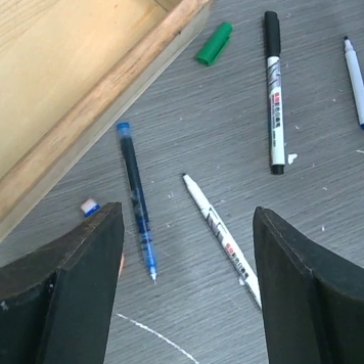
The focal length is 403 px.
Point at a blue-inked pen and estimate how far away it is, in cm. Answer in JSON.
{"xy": [136, 199], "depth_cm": 30.0}
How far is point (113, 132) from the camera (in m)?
0.313
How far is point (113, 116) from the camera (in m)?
0.295
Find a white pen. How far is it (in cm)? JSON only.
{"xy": [222, 242], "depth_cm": 30.5}
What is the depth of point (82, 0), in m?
0.322
